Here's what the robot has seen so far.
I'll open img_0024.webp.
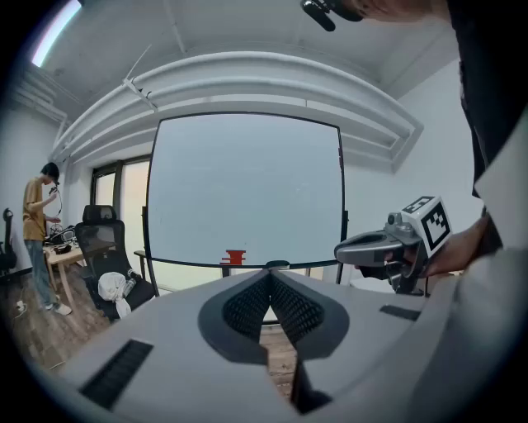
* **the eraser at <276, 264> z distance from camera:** 65.8 cm
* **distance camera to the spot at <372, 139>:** 108.5 cm
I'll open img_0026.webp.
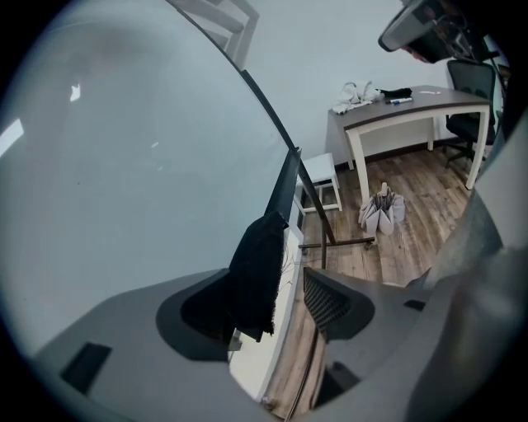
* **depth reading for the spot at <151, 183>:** 9.0 cm
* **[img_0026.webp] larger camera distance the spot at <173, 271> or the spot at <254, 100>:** the spot at <254, 100>
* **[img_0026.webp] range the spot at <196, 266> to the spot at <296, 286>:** 95.0 cm
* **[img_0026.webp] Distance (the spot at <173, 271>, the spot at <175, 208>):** 6.0 cm
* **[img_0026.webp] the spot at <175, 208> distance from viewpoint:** 10.5 cm
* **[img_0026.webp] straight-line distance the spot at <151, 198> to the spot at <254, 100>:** 37.8 cm
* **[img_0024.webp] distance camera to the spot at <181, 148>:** 60.2 cm
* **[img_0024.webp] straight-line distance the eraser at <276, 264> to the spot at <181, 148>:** 86.2 cm
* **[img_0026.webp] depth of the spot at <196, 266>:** 10.9 cm
